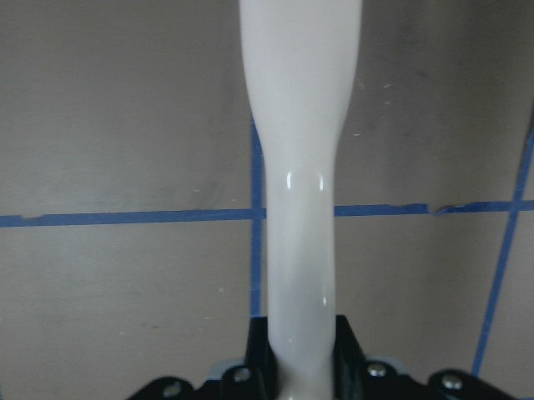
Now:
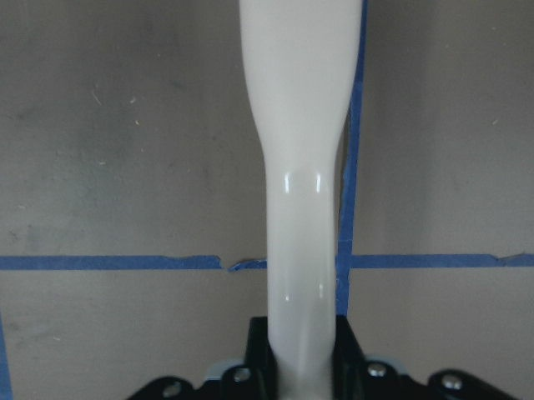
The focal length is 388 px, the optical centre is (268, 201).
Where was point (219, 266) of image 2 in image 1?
[426, 211]
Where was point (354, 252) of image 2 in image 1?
[523, 198]
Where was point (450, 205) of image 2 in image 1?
out of view
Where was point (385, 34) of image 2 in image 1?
out of view
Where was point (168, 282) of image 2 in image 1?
[388, 224]
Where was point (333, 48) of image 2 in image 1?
out of view
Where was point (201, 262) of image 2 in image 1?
[414, 208]
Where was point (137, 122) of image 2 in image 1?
[385, 103]
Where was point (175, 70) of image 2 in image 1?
[419, 63]
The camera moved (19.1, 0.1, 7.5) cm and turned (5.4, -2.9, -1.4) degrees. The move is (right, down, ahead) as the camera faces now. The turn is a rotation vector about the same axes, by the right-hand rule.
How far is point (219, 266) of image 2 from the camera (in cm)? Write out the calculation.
Match in image 1: (426, 211)
Lens distortion: small
Corrected for the turn = (426, 211) rotated by (-5.4, 2.9, 1.4) degrees = (450, 253)
Disparity in x = 450 − 219 = 231 px
Pixels from centre = 450 − 268 = 182 px
Depth = (focal length × move right − pixels from centre × move ahead) ÷ disparity = (388 × 19.1 − 182 × 7.5) ÷ 231 = (7410.8 − 1365) ÷ 231 = 6045.8 ÷ 231 = 26.2 cm
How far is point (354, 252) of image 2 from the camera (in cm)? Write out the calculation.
Match in image 1: (523, 198)
Lens distortion: small
Corrected for the turn = (523, 198) rotated by (-5.4, 2.9, 1.4) degrees = (553, 242)
Disparity in x = 553 − 354 = 199 px
Pixels from centre = 553 − 268 = 285 px
Depth = (focal length × move right − pixels from centre × move ahead) ÷ disparity = (388 × 19.1 − 285 × 7.5) ÷ 199 = (7410.8 − 2137.5) ÷ 199 = 5273.3 ÷ 199 = 26.5 cm
